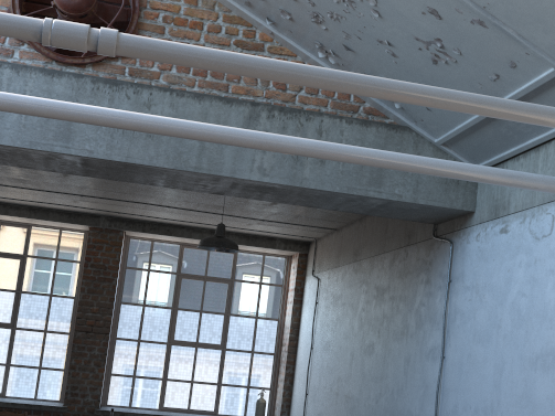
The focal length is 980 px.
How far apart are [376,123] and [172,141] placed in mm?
1746

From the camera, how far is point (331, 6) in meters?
7.24

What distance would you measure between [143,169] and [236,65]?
4.72m

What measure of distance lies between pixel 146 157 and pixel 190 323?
9.27 meters

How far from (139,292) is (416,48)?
35.5ft

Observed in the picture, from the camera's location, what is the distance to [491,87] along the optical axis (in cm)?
687

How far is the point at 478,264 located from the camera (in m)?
8.22

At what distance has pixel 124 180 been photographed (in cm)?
906

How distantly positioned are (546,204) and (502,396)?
1520mm

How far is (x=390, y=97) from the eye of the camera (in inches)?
150

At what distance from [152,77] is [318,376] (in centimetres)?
723

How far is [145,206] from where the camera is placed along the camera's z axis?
47.5 feet

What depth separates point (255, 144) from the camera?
5.00m

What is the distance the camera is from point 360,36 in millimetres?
7434

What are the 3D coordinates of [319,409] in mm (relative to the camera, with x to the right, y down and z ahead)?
(603, 2883, 13982)

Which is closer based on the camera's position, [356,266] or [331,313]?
[356,266]

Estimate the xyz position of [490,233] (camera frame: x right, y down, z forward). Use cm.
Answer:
(177, 21, 803)

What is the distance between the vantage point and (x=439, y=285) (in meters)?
9.22

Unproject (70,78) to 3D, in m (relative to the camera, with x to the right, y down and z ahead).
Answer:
(-1.66, -1.04, 8.09)

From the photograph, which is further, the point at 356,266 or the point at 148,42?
the point at 356,266

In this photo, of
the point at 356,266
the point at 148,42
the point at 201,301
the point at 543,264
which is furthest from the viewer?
the point at 201,301

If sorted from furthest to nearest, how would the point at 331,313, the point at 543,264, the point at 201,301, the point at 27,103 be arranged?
the point at 201,301
the point at 331,313
the point at 543,264
the point at 27,103

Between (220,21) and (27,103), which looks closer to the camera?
(27,103)
